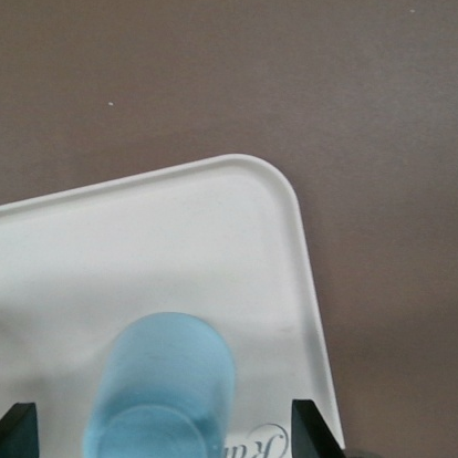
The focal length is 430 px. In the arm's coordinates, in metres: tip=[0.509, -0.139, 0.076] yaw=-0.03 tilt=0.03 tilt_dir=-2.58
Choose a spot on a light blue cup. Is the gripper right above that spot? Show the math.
Light blue cup: at (162, 410)
Going straight down, the gripper lands at: (166, 409)
Offset right in the picture ≈ 0.000 m
Offset up in the picture ≈ 0.006 m
Picture right, in the arm's axes = (cos(yaw), sin(yaw)) = (cos(-0.03), sin(-0.03)) = (1.000, -0.030)
Picture up, in the arm's axes = (-sin(yaw), cos(yaw)) = (0.030, 1.000)
Move = offset right * picture right + offset up * picture up = 0.000 * (1.000, -0.030) + 0.006 * (0.030, 1.000) = (0.000, 0.006) m
New position = tip + move = (0.509, -0.139) + (0.000, 0.006) = (0.509, -0.133) m
Distance to move = sqrt(0.000^2 + 0.006^2) = 0.006 m
Lined up (within 0.02 m)? 0.006 < 0.02, so yes
